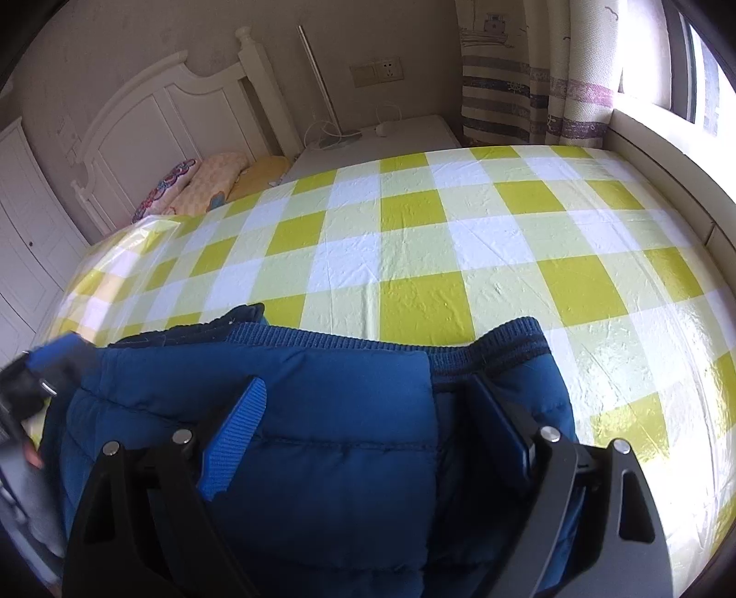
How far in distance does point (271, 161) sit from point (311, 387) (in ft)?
3.333

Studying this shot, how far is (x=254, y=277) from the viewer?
0.823 feet

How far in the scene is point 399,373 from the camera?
128mm

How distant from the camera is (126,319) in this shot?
0.914 feet

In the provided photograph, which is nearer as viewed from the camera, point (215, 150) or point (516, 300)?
point (516, 300)

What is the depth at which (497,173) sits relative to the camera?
26.4 cm

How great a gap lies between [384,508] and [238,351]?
0.109 meters

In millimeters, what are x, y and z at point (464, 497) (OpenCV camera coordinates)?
(39, 79, 91)

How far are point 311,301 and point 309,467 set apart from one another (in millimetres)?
131

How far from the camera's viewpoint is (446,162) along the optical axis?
30.1cm

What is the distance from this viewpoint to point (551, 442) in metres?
0.064

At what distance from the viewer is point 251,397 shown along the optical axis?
102 millimetres

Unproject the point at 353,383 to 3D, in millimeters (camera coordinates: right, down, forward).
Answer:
(-6, 36, 126)

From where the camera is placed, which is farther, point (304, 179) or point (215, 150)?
point (215, 150)

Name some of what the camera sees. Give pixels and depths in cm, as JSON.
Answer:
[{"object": "checked bed cover", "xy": [414, 239], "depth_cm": 22.7}]

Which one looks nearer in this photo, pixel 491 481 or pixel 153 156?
pixel 491 481

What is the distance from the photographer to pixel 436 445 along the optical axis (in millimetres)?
107

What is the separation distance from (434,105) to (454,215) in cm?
89.5
